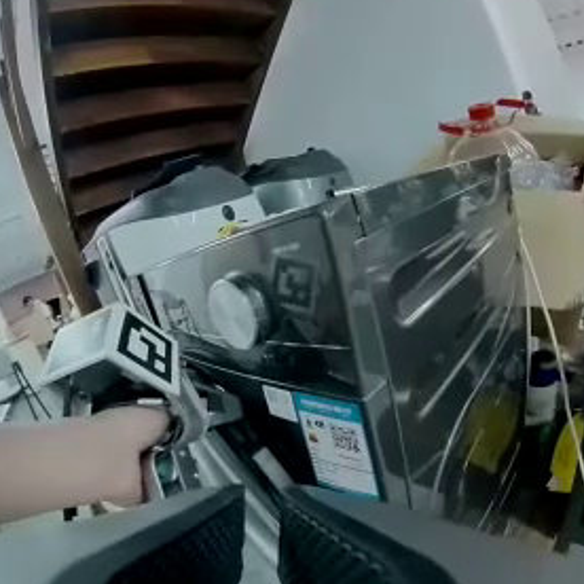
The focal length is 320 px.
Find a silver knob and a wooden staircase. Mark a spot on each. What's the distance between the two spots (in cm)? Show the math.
Silver knob: at (240, 312), depth ~ 25.2 cm
Wooden staircase: at (136, 60), depth ~ 108.3 cm
Difference across the image ~ 128.8 cm
Depth difference = 108.3 - 25.2 = 83.1 cm
Distance = sqrt(difference across the image**2 + depth difference**2) = sqrt(128.8**2 + 83.1**2) = 153.3 cm
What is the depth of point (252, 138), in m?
1.838
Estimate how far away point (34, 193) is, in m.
1.491
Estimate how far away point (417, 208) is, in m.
0.238
